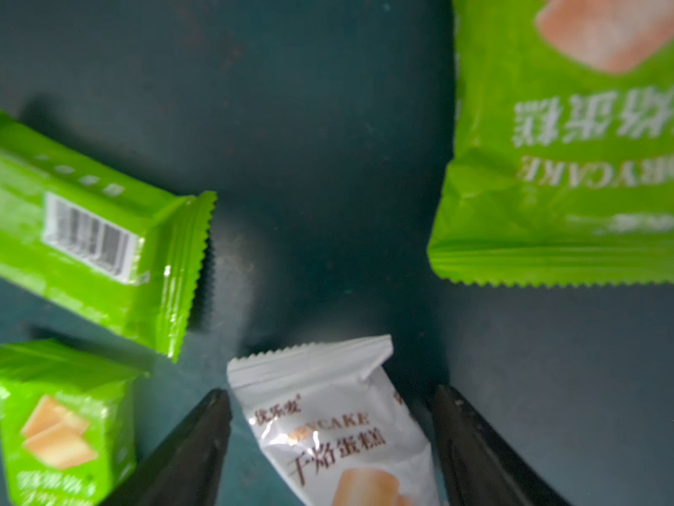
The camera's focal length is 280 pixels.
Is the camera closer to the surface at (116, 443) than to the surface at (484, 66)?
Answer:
no
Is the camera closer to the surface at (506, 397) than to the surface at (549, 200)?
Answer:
no
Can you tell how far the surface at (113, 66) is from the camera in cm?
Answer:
7.7
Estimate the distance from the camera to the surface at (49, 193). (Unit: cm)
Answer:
7.1
